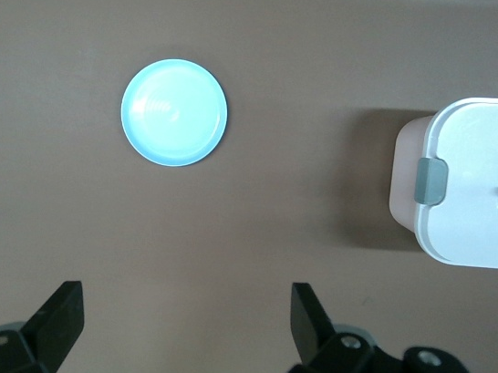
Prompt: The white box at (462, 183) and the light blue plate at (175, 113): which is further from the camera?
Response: The light blue plate.

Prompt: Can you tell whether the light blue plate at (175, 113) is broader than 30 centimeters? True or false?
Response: False.

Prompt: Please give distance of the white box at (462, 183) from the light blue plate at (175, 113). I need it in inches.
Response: 17.7 inches.

